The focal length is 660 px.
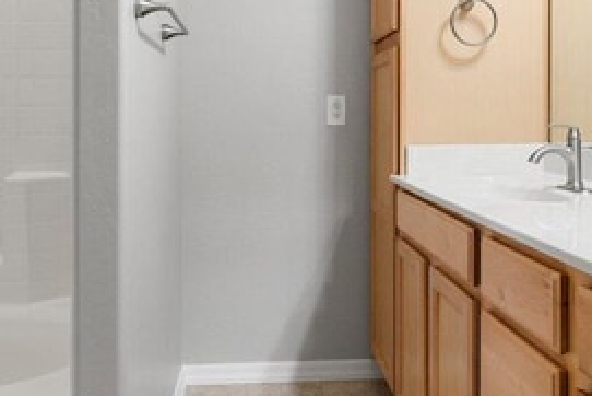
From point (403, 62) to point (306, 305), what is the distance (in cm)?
104

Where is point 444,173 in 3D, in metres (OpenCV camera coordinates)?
(0.48, -0.08, 2.12)

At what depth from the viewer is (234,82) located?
2503 mm

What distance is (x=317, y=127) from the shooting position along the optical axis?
2.55m

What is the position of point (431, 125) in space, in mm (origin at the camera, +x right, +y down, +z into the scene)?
(437, -236, 2107)

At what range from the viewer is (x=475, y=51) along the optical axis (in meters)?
2.09

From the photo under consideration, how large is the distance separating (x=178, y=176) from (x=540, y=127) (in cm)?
129

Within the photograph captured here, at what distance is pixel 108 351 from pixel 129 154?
0.41 metres

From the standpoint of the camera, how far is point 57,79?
2244 millimetres

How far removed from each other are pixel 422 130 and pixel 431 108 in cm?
8

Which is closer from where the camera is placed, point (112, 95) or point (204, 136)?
point (112, 95)

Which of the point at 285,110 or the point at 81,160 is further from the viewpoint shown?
the point at 285,110

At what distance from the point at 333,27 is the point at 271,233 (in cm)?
83

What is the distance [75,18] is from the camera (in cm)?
128

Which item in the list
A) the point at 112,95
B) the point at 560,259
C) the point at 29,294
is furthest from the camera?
the point at 29,294

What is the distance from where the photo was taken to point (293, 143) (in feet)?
8.34

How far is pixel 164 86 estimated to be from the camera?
6.55 ft

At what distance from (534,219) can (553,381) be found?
340 millimetres

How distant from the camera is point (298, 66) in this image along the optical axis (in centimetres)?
252

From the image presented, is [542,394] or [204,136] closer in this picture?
[542,394]

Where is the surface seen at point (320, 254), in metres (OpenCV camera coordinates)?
(0.09, 0.22, 2.59)

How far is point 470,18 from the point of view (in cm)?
209

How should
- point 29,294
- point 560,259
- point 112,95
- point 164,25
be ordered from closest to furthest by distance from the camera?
1. point 560,259
2. point 112,95
3. point 164,25
4. point 29,294
